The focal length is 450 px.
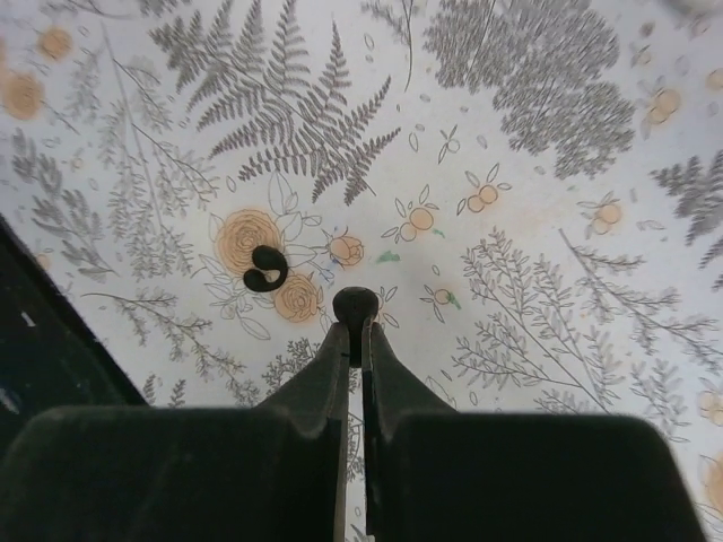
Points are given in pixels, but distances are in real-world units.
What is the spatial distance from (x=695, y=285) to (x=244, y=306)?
0.236 meters

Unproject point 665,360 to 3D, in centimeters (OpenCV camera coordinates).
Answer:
(15.3, 4.3, 22.1)

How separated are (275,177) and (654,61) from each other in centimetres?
20.2

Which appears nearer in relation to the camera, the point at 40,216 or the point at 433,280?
the point at 433,280

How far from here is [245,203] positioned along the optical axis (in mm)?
253

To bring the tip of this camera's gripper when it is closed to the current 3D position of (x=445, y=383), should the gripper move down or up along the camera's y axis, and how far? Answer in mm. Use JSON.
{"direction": "down", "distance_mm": 39}

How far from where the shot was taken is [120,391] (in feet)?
0.904

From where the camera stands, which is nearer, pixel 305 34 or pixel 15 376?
pixel 305 34

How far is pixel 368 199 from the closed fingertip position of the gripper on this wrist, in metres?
0.111

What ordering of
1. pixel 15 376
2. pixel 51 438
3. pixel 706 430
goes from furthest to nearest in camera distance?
pixel 15 376 > pixel 706 430 > pixel 51 438

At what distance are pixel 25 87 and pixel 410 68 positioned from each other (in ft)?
0.779

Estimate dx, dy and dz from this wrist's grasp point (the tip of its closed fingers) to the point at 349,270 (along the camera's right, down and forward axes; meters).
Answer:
(-0.005, -0.022, 0.096)

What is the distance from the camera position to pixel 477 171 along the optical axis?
23.2 centimetres

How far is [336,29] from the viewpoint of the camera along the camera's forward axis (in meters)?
0.240

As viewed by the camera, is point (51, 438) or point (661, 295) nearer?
point (51, 438)

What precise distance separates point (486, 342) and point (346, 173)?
0.118 m

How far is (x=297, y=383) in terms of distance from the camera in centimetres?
9.3

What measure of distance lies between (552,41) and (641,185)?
0.280 ft

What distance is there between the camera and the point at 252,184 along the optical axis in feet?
0.825

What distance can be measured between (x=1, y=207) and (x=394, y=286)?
25.4cm

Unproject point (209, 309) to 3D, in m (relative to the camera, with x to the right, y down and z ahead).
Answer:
(-0.089, 0.020, 0.259)

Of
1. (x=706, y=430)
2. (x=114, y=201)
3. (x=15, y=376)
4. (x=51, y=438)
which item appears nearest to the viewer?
(x=51, y=438)

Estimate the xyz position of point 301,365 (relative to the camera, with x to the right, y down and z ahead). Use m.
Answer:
(-0.035, 0.051, 0.252)

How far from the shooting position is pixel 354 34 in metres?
0.238

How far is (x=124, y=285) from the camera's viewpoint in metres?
0.268

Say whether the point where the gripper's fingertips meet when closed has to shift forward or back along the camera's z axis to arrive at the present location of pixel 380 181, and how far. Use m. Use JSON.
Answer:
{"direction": "forward", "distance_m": 0.091}

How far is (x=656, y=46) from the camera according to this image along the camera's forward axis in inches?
8.47
